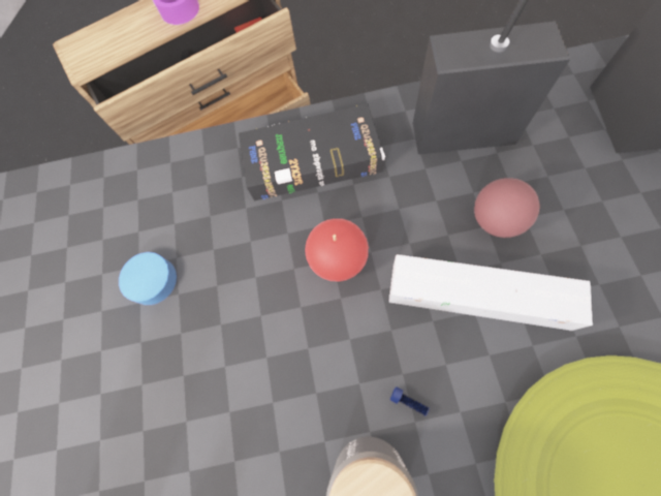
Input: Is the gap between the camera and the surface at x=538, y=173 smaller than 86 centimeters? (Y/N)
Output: Y
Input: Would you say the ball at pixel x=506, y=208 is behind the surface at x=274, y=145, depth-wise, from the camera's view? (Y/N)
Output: N
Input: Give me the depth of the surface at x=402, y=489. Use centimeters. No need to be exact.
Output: about 27 centimeters
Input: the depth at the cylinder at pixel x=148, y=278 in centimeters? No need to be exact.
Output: about 44 centimeters
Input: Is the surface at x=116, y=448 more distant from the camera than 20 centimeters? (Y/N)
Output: Y
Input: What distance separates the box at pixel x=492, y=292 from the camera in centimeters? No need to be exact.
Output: about 39 centimeters
